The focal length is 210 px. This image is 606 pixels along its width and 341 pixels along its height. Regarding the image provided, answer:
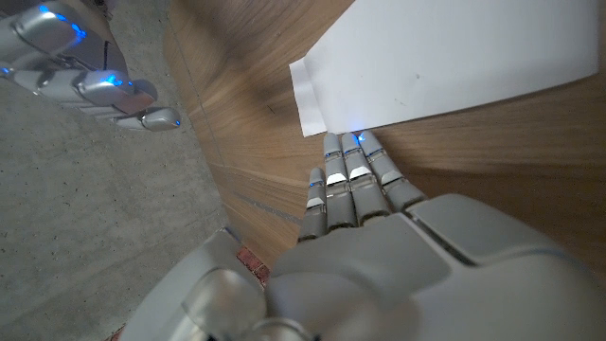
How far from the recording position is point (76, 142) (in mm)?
625

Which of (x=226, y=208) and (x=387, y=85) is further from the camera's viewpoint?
(x=226, y=208)

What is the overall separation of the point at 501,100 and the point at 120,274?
38.30 inches

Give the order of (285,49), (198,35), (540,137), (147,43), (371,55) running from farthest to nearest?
(147,43), (198,35), (285,49), (371,55), (540,137)

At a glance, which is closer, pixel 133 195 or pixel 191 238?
pixel 133 195

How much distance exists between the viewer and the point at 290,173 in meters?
0.356

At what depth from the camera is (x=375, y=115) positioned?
192 millimetres

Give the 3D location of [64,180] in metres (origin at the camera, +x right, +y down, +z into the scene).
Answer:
(-0.682, 0.012, 0.615)

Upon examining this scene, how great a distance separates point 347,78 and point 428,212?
16.2 cm

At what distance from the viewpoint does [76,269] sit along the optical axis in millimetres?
639

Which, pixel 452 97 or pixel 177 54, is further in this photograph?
pixel 177 54

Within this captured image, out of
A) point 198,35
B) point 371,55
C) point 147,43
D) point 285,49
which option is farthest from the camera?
point 147,43

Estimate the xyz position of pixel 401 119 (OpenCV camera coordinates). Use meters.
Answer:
(0.086, -0.043, 0.175)

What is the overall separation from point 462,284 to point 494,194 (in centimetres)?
13.7

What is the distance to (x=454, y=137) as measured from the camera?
152mm

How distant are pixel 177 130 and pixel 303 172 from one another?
0.647 meters

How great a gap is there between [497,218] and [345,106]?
6.73 inches

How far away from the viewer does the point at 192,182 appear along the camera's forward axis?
31.68 inches

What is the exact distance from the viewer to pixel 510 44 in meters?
0.113

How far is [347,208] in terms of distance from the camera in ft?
0.348

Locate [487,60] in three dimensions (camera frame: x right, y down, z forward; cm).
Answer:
(10.9, -6.2, 12.2)

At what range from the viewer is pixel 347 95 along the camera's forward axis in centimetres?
20.6

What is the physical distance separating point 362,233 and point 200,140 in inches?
31.72
